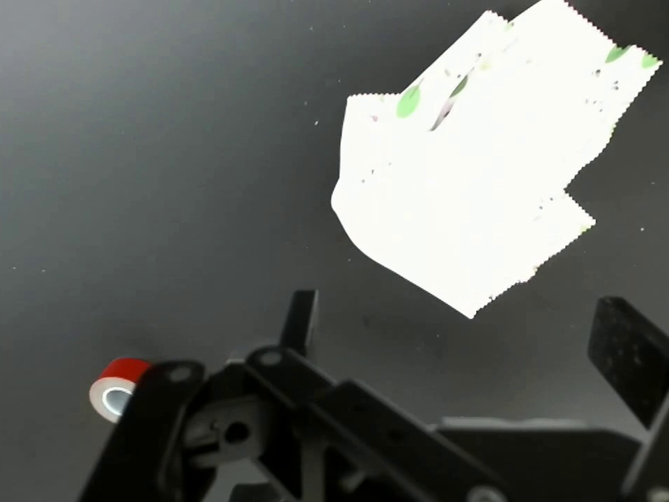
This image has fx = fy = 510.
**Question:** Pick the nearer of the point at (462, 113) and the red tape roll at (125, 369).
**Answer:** The point at (462, 113)

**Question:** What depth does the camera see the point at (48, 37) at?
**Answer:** 12 inches

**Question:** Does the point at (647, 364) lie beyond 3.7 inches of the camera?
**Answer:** Yep

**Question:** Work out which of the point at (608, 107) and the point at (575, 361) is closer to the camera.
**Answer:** The point at (608, 107)

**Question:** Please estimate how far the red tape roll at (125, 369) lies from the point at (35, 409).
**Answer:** 5 inches

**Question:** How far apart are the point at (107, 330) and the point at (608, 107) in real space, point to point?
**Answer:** 15 inches

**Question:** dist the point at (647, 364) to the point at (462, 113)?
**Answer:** 8 inches

